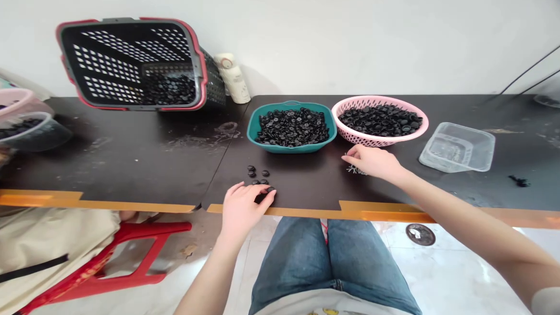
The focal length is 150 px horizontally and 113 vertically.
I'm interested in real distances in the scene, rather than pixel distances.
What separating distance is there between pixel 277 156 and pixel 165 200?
11.75 inches

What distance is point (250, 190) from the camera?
0.295 metres

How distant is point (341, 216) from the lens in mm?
297

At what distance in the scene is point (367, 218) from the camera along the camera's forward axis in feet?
0.943

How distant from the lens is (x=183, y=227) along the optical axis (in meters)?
1.028

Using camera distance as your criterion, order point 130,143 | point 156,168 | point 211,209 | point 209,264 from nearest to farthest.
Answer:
point 209,264 → point 211,209 → point 156,168 → point 130,143

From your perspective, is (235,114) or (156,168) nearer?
(156,168)

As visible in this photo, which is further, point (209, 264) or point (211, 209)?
point (211, 209)

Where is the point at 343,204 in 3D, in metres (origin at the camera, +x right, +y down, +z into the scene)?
(0.137, 0.134, 0.309)

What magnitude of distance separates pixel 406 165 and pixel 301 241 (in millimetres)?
397

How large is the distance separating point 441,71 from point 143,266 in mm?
1724

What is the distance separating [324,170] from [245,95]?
465mm

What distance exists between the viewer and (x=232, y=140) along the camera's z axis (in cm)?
47.7

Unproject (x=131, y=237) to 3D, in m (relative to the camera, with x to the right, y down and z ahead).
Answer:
(-0.590, 0.424, 0.651)

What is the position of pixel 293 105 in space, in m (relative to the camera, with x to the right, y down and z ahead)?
(0.043, -0.202, 0.450)

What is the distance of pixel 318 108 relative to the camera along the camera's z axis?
0.433 m

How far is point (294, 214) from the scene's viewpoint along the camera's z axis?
0.313 m

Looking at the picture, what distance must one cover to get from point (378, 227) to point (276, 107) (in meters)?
0.973

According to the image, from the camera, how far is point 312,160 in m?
0.414

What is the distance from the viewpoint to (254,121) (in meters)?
0.418

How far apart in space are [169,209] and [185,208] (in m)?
0.035

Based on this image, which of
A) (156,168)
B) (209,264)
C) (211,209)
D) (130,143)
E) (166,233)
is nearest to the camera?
(209,264)
